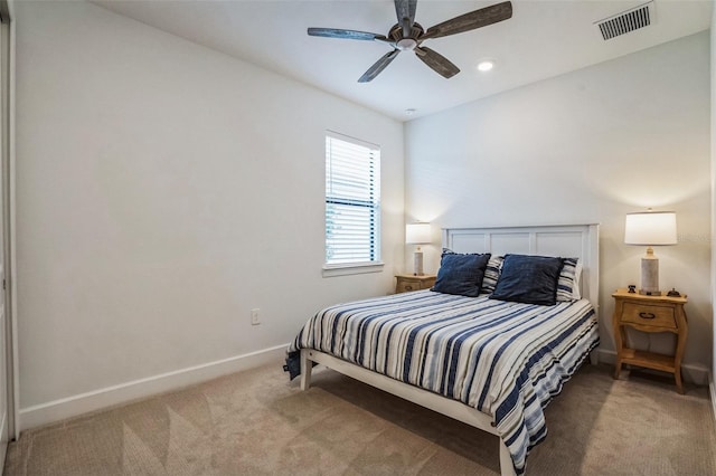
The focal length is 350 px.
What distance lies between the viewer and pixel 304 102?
11.6ft

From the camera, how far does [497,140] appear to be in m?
3.81

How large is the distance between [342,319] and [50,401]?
1834mm

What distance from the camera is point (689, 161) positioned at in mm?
2787

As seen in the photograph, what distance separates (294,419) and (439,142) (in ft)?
11.3

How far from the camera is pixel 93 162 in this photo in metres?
2.31

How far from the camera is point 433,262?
4391 millimetres

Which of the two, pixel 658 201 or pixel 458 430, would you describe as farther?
pixel 658 201

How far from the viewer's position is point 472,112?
3.99m

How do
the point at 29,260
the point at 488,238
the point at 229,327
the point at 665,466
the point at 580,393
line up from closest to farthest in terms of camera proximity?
the point at 665,466, the point at 29,260, the point at 580,393, the point at 229,327, the point at 488,238

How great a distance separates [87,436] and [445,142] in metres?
4.11

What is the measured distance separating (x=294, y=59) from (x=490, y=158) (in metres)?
2.26

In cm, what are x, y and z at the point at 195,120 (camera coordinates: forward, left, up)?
(277, 128, 93)

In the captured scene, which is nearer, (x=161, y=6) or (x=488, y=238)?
(x=161, y=6)

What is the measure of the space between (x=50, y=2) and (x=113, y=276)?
1.74 m

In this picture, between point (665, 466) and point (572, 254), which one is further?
point (572, 254)

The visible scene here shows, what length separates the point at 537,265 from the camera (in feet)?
9.75

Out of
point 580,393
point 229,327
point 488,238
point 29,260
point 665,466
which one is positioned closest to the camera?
point 665,466

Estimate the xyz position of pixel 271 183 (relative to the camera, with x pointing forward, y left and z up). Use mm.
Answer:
(3258, 800, 501)

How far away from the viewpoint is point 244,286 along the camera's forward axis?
120 inches

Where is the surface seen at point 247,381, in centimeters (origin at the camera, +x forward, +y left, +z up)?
(276, 86, -112)

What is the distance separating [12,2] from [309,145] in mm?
2178

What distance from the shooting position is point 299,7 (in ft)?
7.75
